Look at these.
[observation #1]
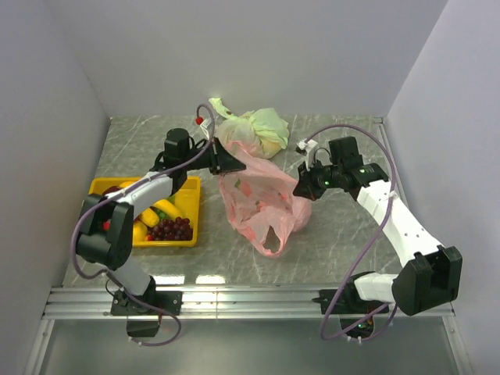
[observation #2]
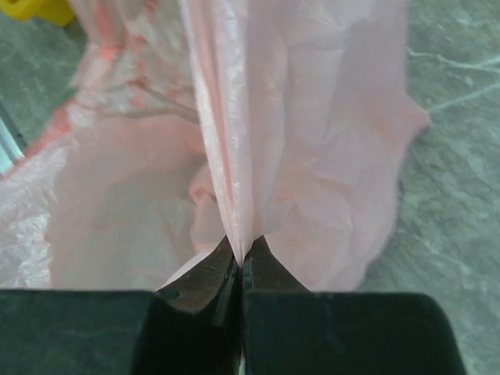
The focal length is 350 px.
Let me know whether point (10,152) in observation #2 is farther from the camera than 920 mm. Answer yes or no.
No.

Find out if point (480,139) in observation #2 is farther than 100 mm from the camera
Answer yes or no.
Yes.

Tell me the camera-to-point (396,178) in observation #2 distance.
294 mm.

